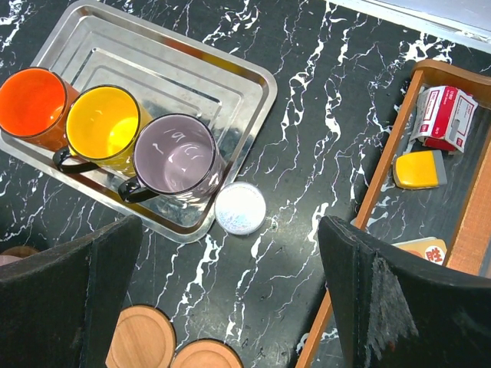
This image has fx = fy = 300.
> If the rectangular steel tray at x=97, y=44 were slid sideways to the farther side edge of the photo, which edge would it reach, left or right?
right
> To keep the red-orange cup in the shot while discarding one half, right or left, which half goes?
right
